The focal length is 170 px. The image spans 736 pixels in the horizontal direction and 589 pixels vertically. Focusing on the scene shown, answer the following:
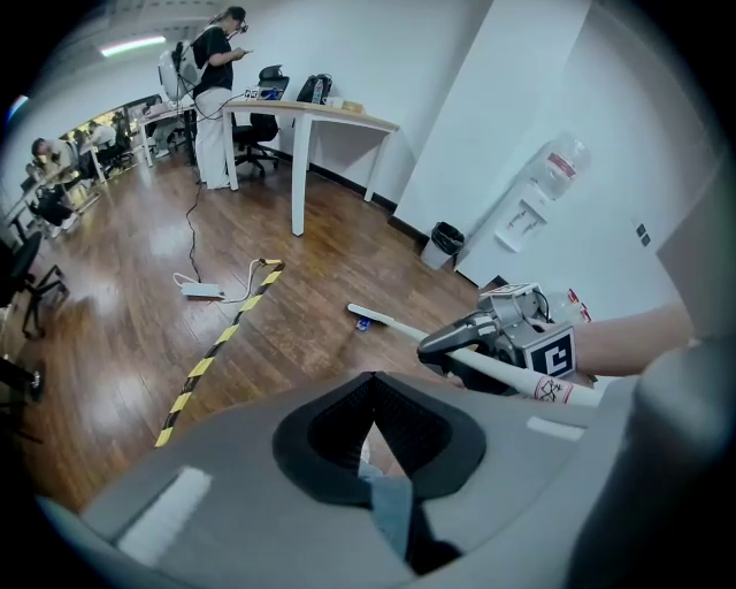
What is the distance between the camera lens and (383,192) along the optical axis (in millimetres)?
1573

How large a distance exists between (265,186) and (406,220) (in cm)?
135.2

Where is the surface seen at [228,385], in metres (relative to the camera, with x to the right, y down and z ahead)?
(-0.544, 0.375, 0.507)

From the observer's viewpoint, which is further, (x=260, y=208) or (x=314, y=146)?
(x=314, y=146)

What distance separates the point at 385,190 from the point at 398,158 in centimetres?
32.6

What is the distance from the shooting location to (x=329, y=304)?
86.2 centimetres

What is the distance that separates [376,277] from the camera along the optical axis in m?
1.066

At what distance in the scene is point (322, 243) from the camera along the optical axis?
110.6 cm

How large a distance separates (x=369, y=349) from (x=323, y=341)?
21.5 centimetres

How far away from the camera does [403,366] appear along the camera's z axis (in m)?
0.779

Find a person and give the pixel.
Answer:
[212,92]

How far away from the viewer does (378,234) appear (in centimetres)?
135.6

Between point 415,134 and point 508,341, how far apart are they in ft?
5.417

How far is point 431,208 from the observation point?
126.9 cm

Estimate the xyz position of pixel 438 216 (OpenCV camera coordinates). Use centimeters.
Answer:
(56.4, -58.8, 129.2)

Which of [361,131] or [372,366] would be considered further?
[361,131]

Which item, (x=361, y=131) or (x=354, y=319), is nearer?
(x=354, y=319)

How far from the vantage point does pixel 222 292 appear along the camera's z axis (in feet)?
2.298
